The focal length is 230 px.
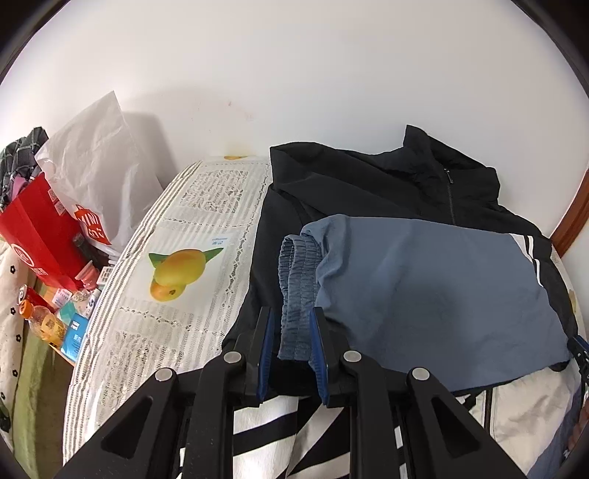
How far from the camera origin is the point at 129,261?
19.9cm

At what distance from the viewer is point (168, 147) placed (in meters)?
0.32

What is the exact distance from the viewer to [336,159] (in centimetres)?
26.4

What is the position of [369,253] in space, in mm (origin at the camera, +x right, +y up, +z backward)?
(59, 2, -166)

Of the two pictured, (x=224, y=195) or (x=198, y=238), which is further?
(x=224, y=195)

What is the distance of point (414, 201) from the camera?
10.60 inches

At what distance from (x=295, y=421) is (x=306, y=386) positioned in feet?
0.08

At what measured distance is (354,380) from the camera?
0.226 feet

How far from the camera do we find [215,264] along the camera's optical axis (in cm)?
19.7

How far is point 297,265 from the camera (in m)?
0.15

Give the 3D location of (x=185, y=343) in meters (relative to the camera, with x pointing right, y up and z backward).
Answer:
(-0.082, -0.067, -0.151)

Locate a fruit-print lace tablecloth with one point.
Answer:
(183,273)

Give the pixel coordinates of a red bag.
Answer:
(41,235)

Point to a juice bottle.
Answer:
(44, 325)

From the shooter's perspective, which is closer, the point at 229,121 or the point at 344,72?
the point at 344,72

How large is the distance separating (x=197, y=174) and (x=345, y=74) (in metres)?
0.25

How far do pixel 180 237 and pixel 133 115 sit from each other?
0.942ft

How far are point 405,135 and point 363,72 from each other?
111mm

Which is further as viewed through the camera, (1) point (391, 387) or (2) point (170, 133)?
(2) point (170, 133)

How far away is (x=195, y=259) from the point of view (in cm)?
20.0

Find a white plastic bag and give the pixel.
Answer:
(99, 162)
